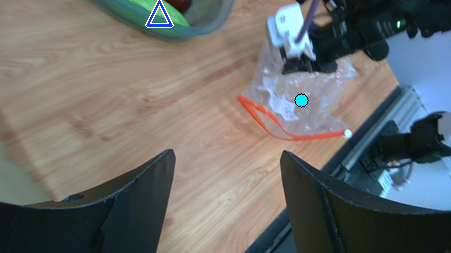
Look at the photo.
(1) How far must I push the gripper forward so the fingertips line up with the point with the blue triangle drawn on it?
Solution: 25.3 cm
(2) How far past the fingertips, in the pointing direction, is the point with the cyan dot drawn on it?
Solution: 27.1 cm
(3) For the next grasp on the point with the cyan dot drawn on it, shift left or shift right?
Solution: right
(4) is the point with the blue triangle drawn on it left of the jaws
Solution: yes
